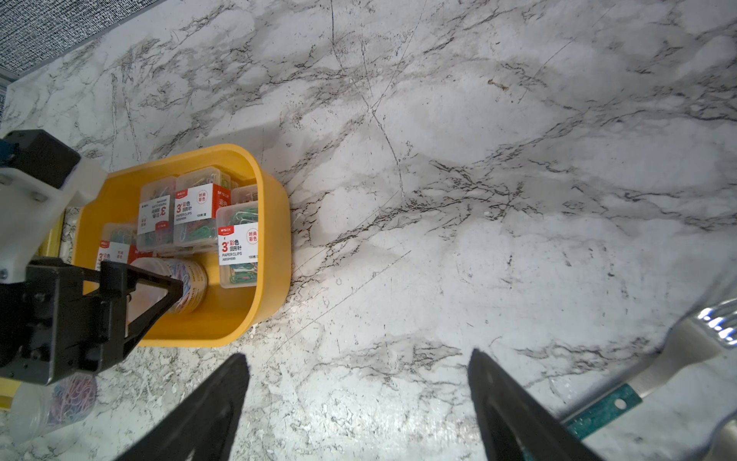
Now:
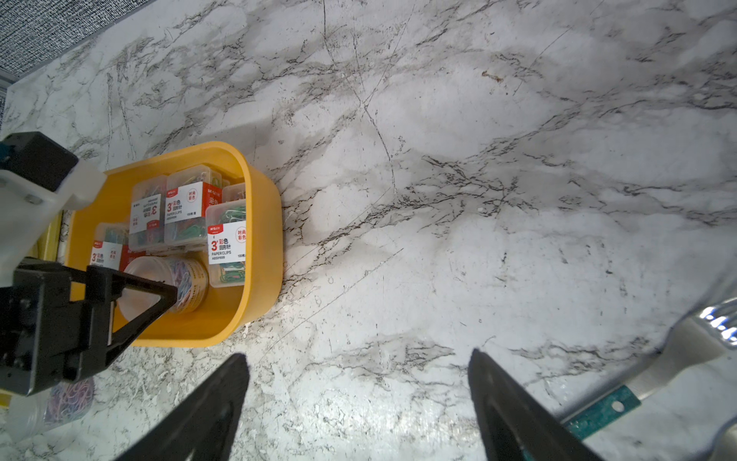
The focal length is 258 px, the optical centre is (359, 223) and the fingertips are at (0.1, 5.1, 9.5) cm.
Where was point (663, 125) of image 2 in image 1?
[662, 134]
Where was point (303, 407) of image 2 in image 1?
[310, 406]
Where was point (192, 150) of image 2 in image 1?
[204, 152]
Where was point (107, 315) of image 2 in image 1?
[124, 308]
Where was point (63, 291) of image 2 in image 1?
[77, 286]
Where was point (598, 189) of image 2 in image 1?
[600, 195]
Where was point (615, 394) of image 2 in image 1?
[618, 392]
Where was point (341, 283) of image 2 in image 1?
[349, 284]
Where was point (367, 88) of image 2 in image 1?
[375, 93]
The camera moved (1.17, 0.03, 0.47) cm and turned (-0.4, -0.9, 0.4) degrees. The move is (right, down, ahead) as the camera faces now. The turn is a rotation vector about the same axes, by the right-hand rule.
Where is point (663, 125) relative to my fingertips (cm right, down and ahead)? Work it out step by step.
Same point in image 1: (662, 134)
Lens distortion: small
With the camera's turn undone = (662, 134) rotated by (0.4, 0.9, -0.4) degrees = (672, 128)
Shift in x = 672 - 663 = 9 px, too small to triangulate
Depth by eye ≈ 18.6 cm
Right of the camera ≈ 22.0 cm
Down from the camera ≈ -6.6 cm
Offset = (right, down, depth) - fingertips = (22.0, -6.6, 18.6) - (0.1, 5.1, 9.5) = (21.9, -11.7, 9.1) cm
Is that point where the fingertips would close? no
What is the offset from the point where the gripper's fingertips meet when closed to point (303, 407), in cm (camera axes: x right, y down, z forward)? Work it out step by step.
Same point in image 1: (310, 406)
Lens distortion: small
With the camera's turn undone = (310, 406) rotated by (0.4, 0.9, -0.4) degrees = (316, 403)
Shift in x = 316 - 303 = 13 px
Pixels from centre = 316 - 359 = -43 px
Depth = (focal length * move right - pixels from centre * move ahead) / shift = (258 * 1.17 - (-43) * 0.47) / 13 = (301.86 - (-20.21)) / 13 = 322.07 / 13 = 24.8 cm
Right of the camera ≈ -5.4 cm
Down from the camera ≈ 16.4 cm
Offset = (right, down, depth) - fingertips = (-5.4, 16.4, 24.8) - (0.1, 5.1, 9.5) = (-5.5, 11.3, 15.3) cm
Is that point where the fingertips would close? no
